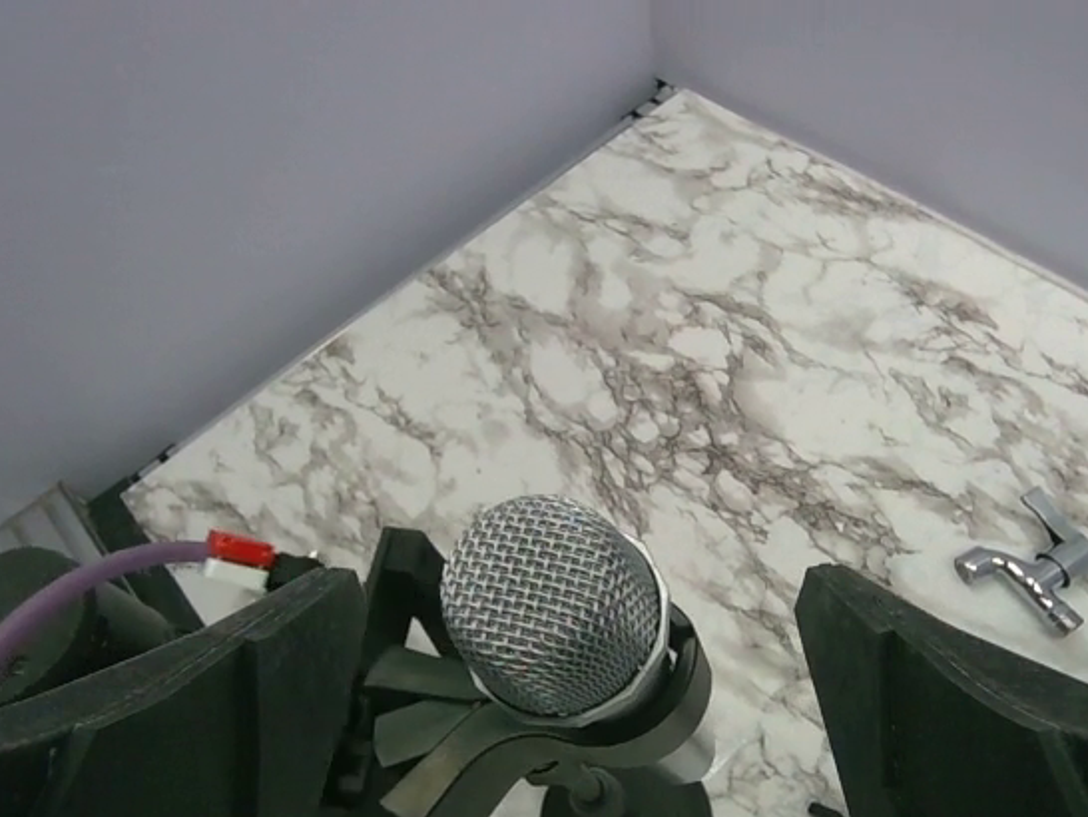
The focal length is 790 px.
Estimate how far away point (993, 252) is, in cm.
69.0
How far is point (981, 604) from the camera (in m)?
0.538
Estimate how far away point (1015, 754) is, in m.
0.071
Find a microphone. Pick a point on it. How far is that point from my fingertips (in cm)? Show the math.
Where the fingertips would meet: at (579, 586), depth ~ 14.9 cm
Microphone: at (554, 602), depth ~ 20.4 cm
Ahead = object depth - fingertip depth = 20.4 - 14.9 = 5.5 cm
Right of the fingertips ~ -0.9 cm
Down from the fingertips ~ 1.2 cm
Distance = sqrt(ahead**2 + right**2 + down**2) = sqrt(5.5**2 + (-0.9)**2 + 1.2**2) = 5.7 cm
